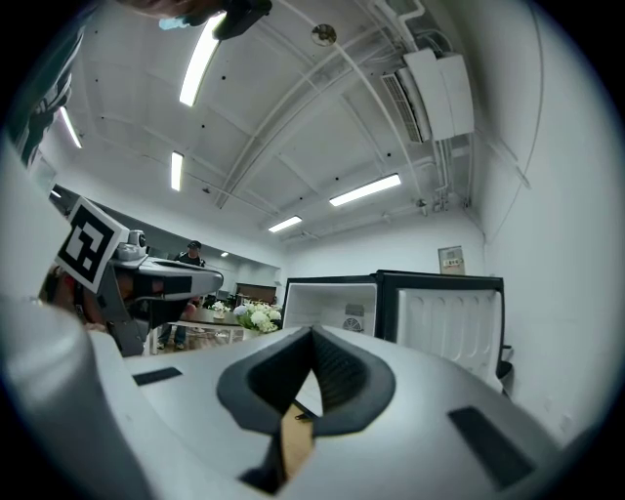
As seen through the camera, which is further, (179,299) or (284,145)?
(284,145)

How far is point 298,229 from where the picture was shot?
14.919 ft

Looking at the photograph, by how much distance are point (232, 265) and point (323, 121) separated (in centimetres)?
533.3

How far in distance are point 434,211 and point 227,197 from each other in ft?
16.149

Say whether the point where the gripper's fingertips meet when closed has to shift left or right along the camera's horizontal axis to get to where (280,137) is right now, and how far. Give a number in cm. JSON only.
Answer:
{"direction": "left", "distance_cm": 49.3}

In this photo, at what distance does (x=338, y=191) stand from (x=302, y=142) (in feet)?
3.726

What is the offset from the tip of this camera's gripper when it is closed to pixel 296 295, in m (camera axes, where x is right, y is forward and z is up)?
(-0.063, 0.492, -0.125)

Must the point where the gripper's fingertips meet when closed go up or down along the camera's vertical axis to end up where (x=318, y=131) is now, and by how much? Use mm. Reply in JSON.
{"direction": "up", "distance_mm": 1900}

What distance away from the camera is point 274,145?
6.739 ft

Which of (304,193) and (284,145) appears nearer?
(284,145)

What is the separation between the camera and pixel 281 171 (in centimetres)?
272.3

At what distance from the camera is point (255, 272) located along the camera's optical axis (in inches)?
223.84

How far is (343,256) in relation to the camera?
371.4 cm

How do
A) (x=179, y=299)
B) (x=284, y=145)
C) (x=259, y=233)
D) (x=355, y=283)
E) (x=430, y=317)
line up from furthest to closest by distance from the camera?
(x=259, y=233) → (x=284, y=145) → (x=355, y=283) → (x=430, y=317) → (x=179, y=299)

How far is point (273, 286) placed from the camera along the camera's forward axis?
539.3 centimetres

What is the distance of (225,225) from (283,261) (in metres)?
2.307

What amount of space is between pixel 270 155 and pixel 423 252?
10.992ft

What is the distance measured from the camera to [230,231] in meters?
4.062

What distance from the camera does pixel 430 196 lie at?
223.6 centimetres

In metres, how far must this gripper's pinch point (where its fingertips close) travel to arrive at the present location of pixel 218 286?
0.118

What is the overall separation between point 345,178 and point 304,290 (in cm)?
269.2

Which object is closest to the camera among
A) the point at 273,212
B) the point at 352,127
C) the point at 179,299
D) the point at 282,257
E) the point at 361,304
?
the point at 179,299

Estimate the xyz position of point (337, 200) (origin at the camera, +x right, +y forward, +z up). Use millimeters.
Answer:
(411, 2411, 887)

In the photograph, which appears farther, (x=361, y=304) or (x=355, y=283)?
(x=361, y=304)

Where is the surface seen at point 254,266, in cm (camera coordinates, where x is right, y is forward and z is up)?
(-236.8, 569.1, -53.9)

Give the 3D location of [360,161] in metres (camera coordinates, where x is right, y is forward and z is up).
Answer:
(0.827, 2.261, 1.586)

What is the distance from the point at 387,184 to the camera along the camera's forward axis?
6.151 feet
